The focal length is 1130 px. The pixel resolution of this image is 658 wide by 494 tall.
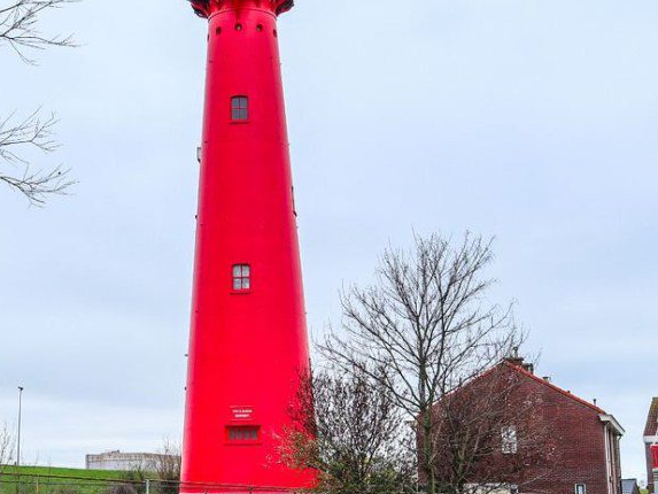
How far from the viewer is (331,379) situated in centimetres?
3307

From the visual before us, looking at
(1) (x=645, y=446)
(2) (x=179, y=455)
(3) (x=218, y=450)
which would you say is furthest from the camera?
(1) (x=645, y=446)

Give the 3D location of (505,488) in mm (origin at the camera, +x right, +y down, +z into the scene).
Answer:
(6829, 9371, 44109)

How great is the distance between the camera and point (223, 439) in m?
36.8

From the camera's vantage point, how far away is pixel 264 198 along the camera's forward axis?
37958 mm

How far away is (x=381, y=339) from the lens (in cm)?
3221

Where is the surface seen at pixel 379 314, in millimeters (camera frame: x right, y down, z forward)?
(1436, 1927, 32428)

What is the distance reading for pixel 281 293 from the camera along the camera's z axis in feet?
124

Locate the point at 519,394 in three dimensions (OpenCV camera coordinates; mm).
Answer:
(5748, 4469, 34504)

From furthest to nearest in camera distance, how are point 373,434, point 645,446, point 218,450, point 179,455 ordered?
point 645,446, point 179,455, point 218,450, point 373,434

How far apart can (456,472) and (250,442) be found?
9.33 metres

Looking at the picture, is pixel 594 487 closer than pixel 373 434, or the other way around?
pixel 373 434

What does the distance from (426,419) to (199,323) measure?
10.3 meters

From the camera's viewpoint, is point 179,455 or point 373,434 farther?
point 179,455

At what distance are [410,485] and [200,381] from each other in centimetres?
1012

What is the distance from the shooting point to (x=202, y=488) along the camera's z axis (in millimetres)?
36914

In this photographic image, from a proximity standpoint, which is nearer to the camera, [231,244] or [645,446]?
[231,244]

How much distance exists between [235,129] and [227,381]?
8.53 meters

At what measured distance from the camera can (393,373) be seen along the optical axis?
105 ft

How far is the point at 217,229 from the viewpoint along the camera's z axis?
124 ft

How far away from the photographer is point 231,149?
3809 centimetres

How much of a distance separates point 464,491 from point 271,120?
47.7 feet

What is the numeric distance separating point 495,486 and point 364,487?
4599mm
